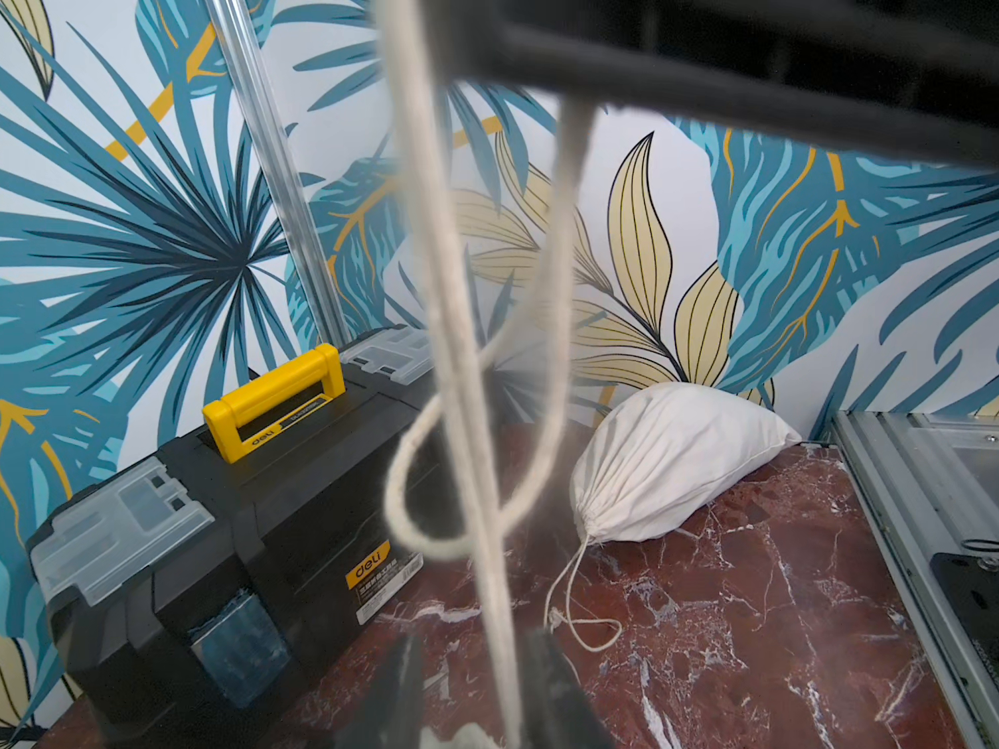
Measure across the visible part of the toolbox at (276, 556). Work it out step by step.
Real size ≈ 23.7 cm
Edge pixels: (191, 432), (341, 651)
Size in pixels = sqrt((341 - 191)^2 + (651 - 432)^2) = 265 px
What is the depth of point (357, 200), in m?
0.651
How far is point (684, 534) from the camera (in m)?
0.476
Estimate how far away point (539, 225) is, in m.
0.583
